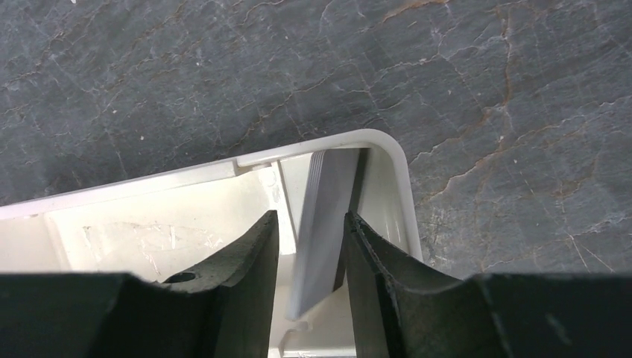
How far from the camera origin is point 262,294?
3.80 inches

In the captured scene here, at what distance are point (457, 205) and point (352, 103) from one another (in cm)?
8.3

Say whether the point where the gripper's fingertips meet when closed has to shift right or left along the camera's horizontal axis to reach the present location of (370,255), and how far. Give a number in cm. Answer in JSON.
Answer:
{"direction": "right", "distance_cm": 1.8}

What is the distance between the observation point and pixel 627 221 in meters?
0.167

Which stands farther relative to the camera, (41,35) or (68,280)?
(41,35)

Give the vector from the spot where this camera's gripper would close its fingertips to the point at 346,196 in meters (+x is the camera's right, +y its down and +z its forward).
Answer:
(0.020, -0.008, 0.028)

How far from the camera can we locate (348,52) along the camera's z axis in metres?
0.179

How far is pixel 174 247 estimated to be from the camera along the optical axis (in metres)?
0.224

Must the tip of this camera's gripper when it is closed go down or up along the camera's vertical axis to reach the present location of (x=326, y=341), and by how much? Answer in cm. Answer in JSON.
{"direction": "down", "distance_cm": 5.9}

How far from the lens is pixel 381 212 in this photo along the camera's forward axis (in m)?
0.191

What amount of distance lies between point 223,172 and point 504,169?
0.147 meters

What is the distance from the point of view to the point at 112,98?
0.214 m

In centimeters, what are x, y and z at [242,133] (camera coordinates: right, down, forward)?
(-4.5, -2.9, 20.0)

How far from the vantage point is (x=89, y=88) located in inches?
8.52

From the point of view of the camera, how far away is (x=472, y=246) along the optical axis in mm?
185

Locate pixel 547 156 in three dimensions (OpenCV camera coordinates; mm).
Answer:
(123, -12, 169)

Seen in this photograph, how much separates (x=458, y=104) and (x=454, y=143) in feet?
0.068

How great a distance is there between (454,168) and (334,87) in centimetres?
8.1

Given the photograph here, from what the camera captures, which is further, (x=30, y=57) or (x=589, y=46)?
(x=30, y=57)

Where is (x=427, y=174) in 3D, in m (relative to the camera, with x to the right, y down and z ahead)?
(0.064, -0.003, 0.182)

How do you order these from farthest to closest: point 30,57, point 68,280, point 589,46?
point 30,57, point 589,46, point 68,280

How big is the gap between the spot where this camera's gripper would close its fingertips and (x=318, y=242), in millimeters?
20

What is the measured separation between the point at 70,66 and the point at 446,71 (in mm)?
241

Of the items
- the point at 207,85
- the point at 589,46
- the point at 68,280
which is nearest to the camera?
the point at 68,280

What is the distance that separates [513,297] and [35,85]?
30.0 cm

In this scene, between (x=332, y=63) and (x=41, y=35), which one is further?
(x=41, y=35)

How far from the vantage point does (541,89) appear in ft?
0.537
